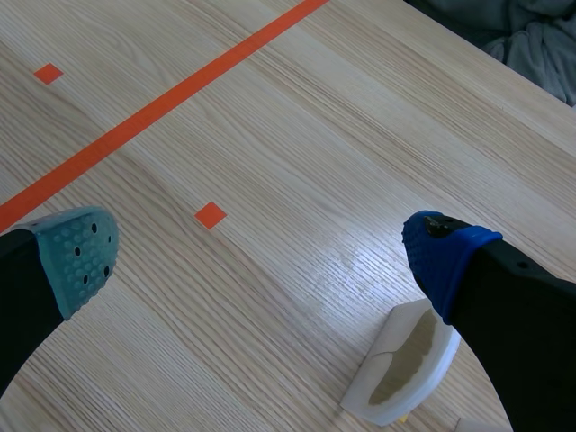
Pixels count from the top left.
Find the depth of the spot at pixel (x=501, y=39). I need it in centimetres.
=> ~59.9cm
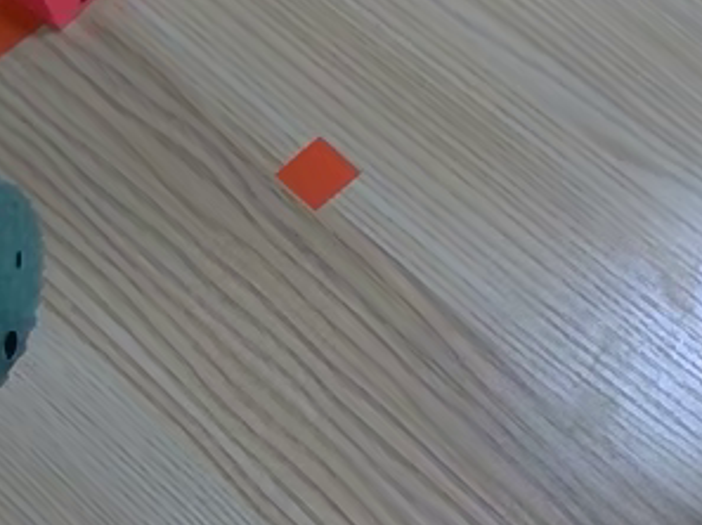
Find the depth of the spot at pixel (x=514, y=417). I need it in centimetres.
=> ~27.9cm
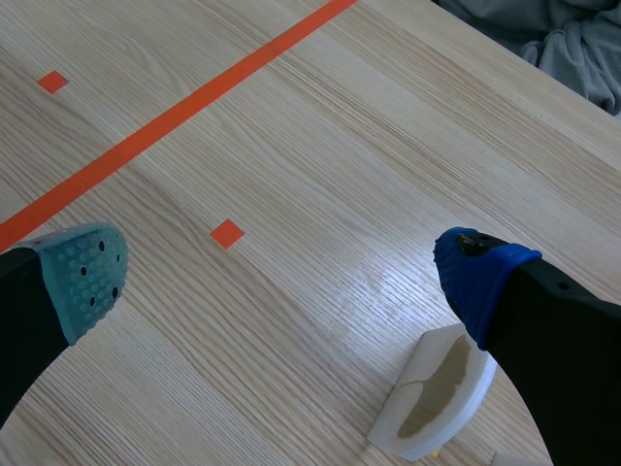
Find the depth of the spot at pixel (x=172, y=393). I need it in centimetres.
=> ~25.2cm
